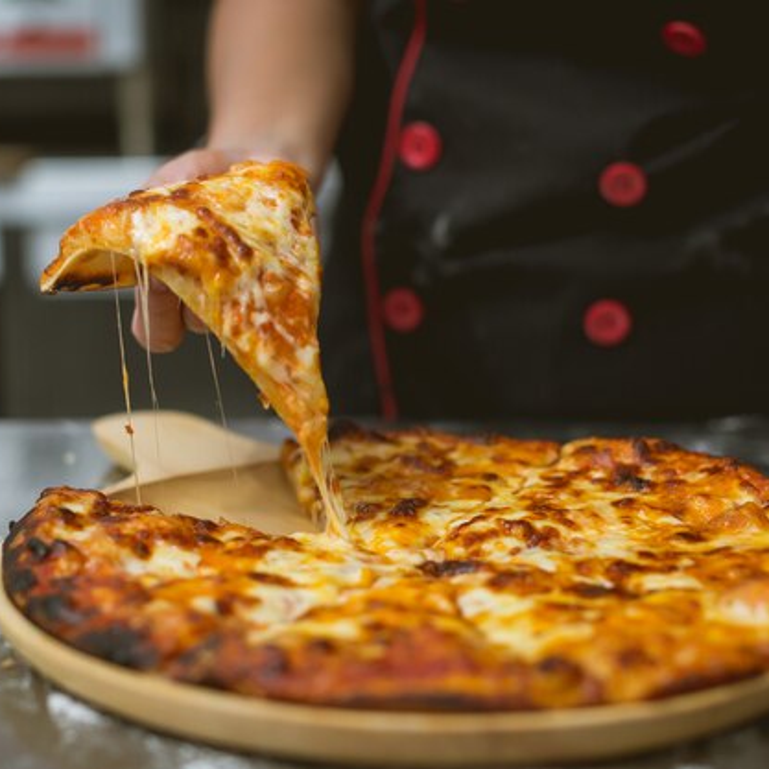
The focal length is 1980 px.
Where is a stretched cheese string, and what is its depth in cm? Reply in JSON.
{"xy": [126, 388], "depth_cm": 77.7}
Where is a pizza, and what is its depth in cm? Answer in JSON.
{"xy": [461, 574], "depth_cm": 69.6}
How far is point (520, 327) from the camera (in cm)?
98.2
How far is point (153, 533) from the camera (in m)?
0.715
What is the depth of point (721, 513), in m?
0.757
